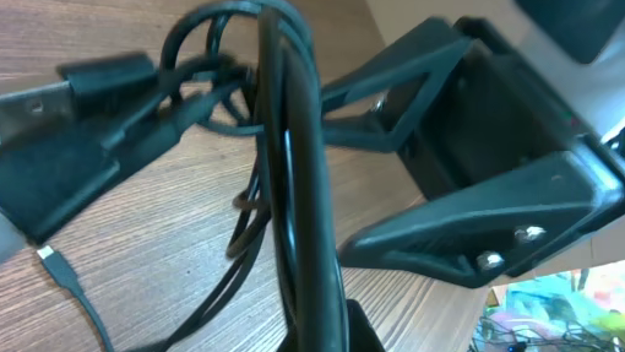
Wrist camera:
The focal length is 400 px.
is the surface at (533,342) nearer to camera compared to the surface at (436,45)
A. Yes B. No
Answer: B
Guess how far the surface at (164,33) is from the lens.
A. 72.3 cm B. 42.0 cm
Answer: B
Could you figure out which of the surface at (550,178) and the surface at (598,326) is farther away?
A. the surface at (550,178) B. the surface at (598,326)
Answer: B
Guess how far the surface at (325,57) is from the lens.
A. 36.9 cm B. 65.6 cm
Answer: B
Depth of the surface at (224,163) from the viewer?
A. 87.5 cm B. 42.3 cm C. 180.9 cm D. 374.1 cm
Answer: B
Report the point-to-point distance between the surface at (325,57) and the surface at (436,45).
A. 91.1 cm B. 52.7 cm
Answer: B
